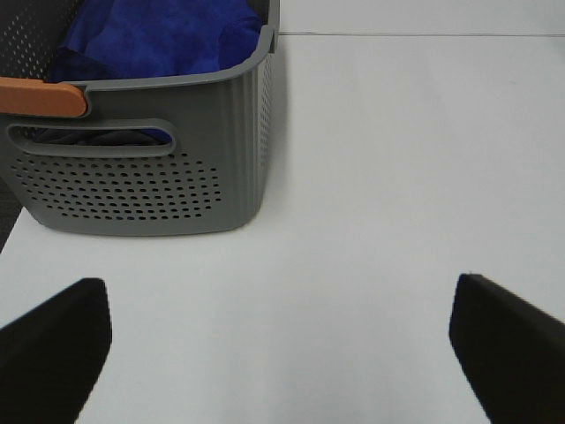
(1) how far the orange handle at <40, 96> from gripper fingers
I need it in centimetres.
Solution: 24.1 cm
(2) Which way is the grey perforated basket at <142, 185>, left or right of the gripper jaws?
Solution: Left
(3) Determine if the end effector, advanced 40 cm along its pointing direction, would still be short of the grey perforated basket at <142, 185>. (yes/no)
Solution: No
